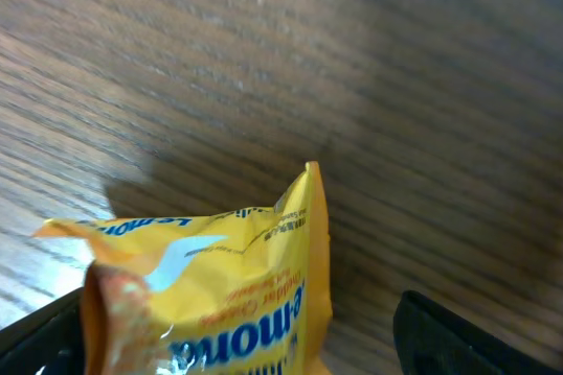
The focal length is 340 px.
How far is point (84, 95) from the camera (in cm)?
10.1
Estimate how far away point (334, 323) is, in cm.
10.4
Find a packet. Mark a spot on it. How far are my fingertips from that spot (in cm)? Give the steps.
Where the fingertips would meet: pixel (242, 307), depth ~ 9.5 cm
Packet: pixel (206, 303), depth ~ 6.6 cm
Ahead = object depth - fingertip depth = 6.6 - 9.5 = -2.9 cm
Right of the fingertips ~ -0.7 cm
Down from the fingertips ~ -1.1 cm
Total distance = sqrt(ahead**2 + right**2 + down**2) = sqrt((-2.9)**2 + (-0.7)**2 + (-1.1)**2) = 3.2 cm
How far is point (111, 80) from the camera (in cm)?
10.0
